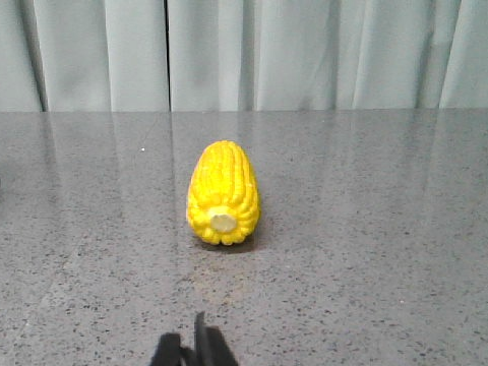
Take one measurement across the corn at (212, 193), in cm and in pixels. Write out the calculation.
Actual size ≈ 5.0 cm
Edges: (188, 193), (259, 193)
Apparent size = 259 − 188 = 71 px
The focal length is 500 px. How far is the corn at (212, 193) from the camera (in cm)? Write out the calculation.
Distance from the camera = focal length × actual size / apparent size = 500 × 5.0 / 71 = 35.2 cm
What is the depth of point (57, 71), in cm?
75.1
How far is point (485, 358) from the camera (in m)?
0.241
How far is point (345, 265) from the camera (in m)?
0.325
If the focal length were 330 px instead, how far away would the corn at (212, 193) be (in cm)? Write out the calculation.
Distance from the camera = focal length × actual size / apparent size = 330 × 5.0 / 71 = 23.2 cm
